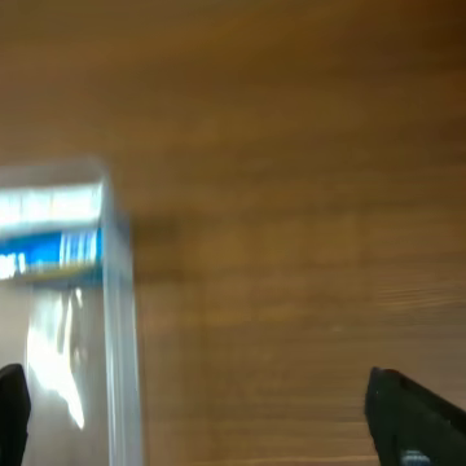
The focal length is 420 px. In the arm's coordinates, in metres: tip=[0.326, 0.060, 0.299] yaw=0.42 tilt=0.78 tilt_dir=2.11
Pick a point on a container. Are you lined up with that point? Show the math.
Container: at (44, 350)
Spot straight below the gripper: (248, 384)
Offset right in the picture ~ -0.206 m
Offset up in the picture ~ 0.032 m
Picture right, in the arm's axes = (cos(yaw), sin(yaw)) = (cos(0.42), sin(0.42)) = (0.913, 0.408)
Picture up, in the arm's axes = (-sin(yaw), cos(yaw)) = (-0.408, 0.913)
Move = offset right * picture right + offset up * picture up = -0.206 * (0.913, 0.408) + 0.032 * (-0.408, 0.913) = (-0.201, -0.055) m
Goal = tip + move = (0.326, 0.060) + (-0.201, -0.055) = (0.125, 0.005) m
Length of the move = sqrt((-0.201)**2 + (-0.055)**2) = 0.208 m
Lined up (within 0.02 m)? 0.208 >= 0.02, so no
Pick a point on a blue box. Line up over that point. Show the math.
Blue box: at (44, 240)
Spot straight below the gripper: (248, 384)
Offset right in the picture ~ -0.176 m
Offset up in the picture ~ 0.120 m
Picture right, in the arm's axes = (cos(yaw), sin(yaw)) = (cos(0.42), sin(0.42)) = (0.913, 0.408)
Picture up, in the arm's axes = (-sin(yaw), cos(yaw)) = (-0.408, 0.913)
Move = offset right * picture right + offset up * picture up = -0.176 * (0.913, 0.408) + 0.120 * (-0.408, 0.913) = (-0.210, 0.038) m
Goal = tip + move = (0.326, 0.060) + (-0.210, 0.038) = (0.116, 0.098) m
Length of the move = sqrt((-0.210)**2 + 0.038**2) = 0.213 m
Lined up before the move (within 0.02 m)? 0.213 >= 0.02, so no
